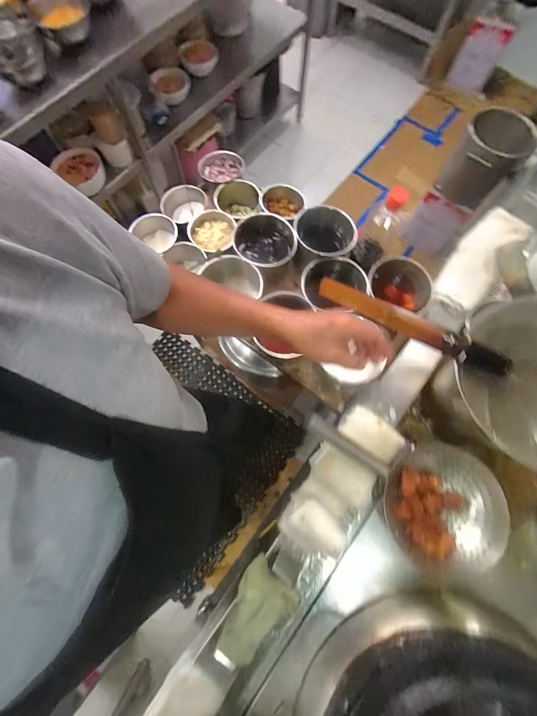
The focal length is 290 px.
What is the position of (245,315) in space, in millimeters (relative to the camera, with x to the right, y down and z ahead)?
(-30, -56, 389)

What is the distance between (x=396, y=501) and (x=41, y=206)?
2.283 feet

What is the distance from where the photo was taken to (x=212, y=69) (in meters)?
1.163

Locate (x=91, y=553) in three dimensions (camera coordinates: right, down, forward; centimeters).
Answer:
(-11.9, 13.2, 19.8)

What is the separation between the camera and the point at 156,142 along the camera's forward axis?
3.718ft

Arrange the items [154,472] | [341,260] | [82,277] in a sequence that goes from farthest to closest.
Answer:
1. [154,472]
2. [341,260]
3. [82,277]

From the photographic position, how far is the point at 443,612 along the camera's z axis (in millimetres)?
526

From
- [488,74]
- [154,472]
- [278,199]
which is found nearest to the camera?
[278,199]

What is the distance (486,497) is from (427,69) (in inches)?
90.67

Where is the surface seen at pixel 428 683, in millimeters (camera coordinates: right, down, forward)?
(241, 491, 443)

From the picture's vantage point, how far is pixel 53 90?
0.857 meters

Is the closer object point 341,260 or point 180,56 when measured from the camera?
point 341,260

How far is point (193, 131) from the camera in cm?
128.5

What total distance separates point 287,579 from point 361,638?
18.4 cm

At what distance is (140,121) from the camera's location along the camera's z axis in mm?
1091

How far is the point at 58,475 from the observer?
0.174 meters

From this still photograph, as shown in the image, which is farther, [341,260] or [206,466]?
[206,466]

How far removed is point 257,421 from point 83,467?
3.814ft

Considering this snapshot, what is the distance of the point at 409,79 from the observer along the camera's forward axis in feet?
6.044

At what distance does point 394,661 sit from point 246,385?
3.235 feet

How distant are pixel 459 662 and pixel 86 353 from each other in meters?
0.677

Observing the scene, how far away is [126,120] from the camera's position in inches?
42.18

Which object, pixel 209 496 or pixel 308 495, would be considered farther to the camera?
pixel 209 496
